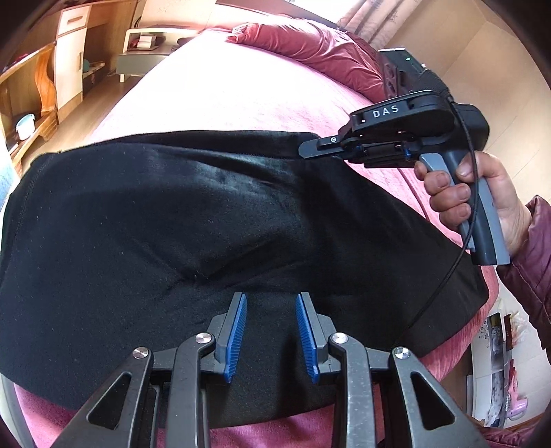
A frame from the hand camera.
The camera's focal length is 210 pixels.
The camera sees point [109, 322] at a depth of 0.093 m.
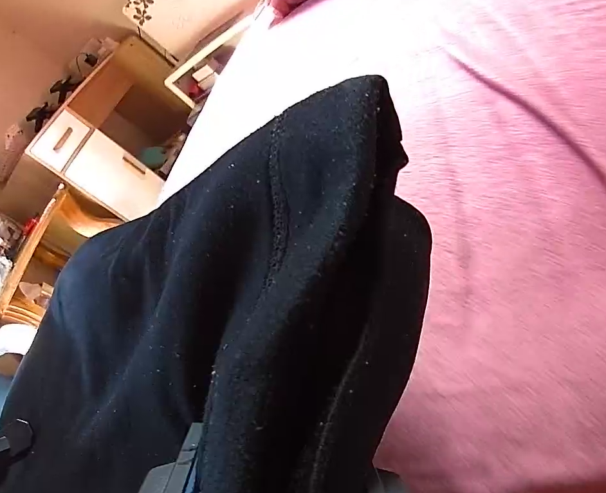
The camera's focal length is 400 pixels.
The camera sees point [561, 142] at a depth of 0.177 m.
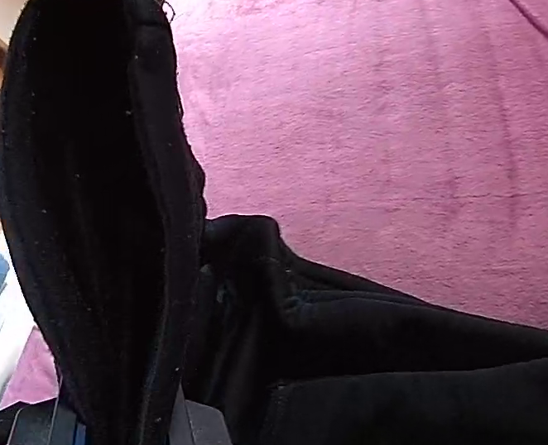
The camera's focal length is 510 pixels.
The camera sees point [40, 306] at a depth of 0.084 m.
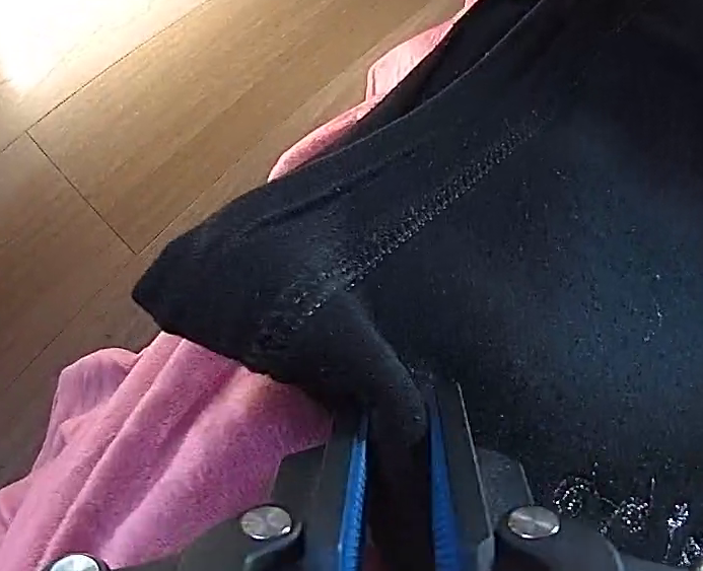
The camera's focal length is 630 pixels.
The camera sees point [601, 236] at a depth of 0.159 m.
